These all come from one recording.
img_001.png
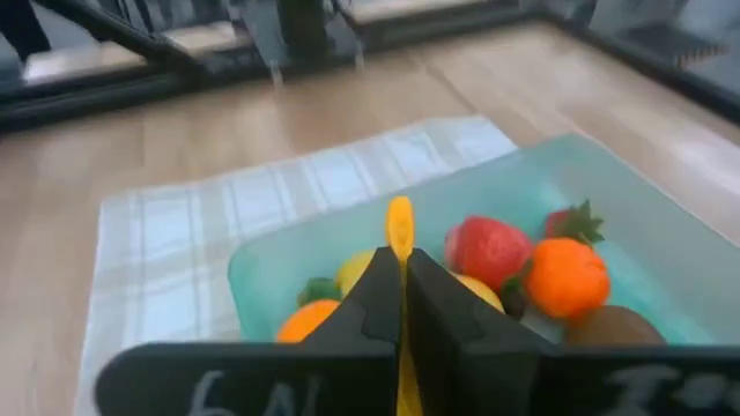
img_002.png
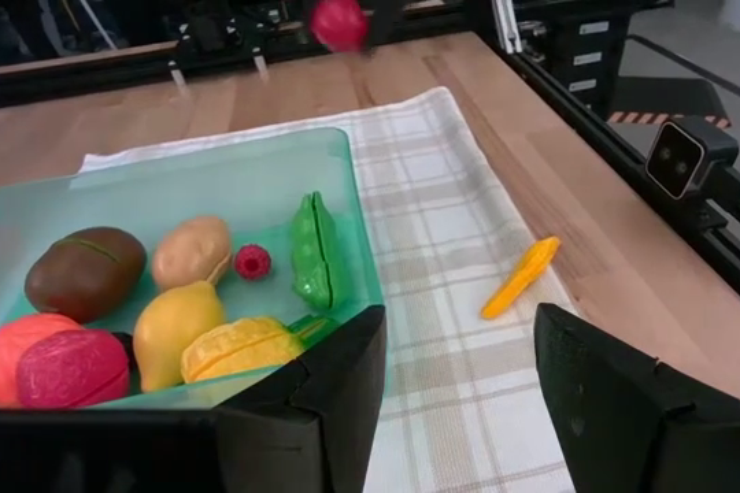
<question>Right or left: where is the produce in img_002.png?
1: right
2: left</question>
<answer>2: left</answer>
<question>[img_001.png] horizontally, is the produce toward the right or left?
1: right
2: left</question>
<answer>1: right</answer>
